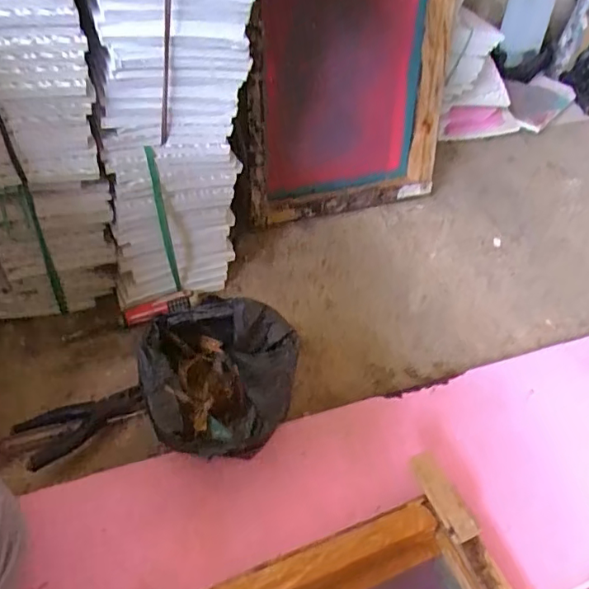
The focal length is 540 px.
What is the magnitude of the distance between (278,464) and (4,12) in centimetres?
51.2

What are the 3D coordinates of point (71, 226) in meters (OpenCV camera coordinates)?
(-0.275, -0.084, 0.659)

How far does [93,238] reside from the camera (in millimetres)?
685

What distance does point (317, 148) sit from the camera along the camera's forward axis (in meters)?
1.082

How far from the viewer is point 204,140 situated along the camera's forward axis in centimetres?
63.3

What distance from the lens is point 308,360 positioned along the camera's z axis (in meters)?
0.754

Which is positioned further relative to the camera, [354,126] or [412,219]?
[354,126]

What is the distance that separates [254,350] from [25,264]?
314mm

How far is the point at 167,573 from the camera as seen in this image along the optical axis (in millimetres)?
547

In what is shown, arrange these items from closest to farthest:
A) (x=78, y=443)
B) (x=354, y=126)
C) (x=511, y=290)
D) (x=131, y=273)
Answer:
(x=78, y=443), (x=131, y=273), (x=511, y=290), (x=354, y=126)

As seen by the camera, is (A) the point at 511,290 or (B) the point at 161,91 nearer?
(B) the point at 161,91

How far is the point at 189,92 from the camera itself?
1.922 feet

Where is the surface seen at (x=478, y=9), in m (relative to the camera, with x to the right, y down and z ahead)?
(0.403, -0.626, 1.179)

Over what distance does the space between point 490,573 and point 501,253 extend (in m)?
0.544

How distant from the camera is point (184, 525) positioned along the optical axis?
22.35 inches

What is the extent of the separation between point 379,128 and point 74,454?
81.2 cm

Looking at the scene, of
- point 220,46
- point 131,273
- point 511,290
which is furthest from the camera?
point 511,290

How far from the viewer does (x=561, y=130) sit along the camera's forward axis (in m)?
1.135

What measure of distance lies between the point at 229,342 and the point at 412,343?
12.36 inches

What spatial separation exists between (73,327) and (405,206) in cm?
57.7

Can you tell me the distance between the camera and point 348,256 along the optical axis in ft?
2.916

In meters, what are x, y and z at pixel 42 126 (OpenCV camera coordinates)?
(-0.253, -0.169, 0.536)

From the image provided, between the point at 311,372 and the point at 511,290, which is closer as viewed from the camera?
the point at 311,372
